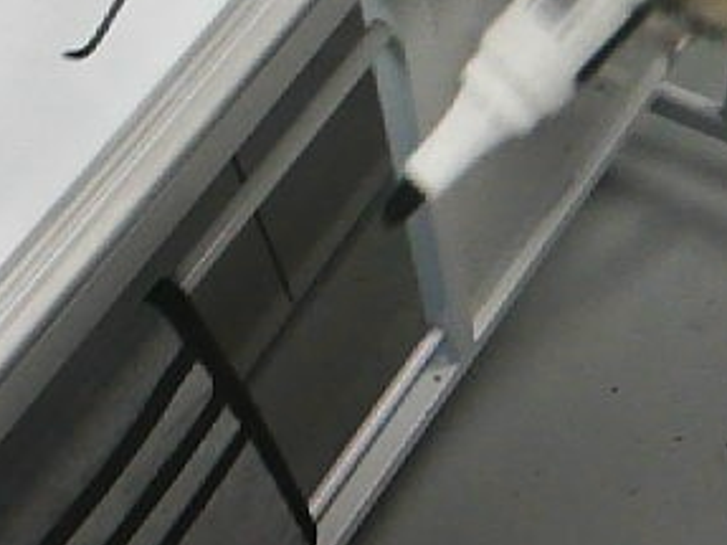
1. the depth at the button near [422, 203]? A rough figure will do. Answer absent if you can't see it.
absent
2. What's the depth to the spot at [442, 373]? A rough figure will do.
75 cm.
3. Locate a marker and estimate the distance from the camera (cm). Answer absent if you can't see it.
[571, 16], 16 cm
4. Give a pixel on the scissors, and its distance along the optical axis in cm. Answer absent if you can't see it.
absent
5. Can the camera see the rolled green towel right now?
No.
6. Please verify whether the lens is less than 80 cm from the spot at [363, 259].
No.
